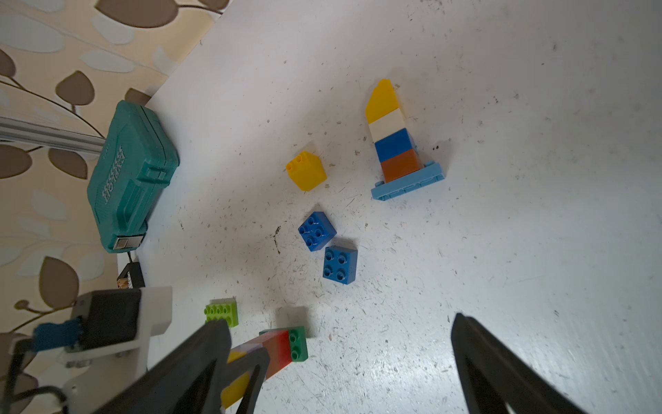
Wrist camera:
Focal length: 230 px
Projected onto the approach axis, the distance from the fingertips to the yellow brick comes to nineteen centimetres.
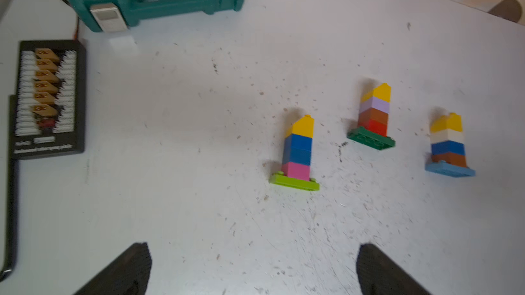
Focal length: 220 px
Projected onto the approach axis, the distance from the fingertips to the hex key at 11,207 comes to twelve centimetres.
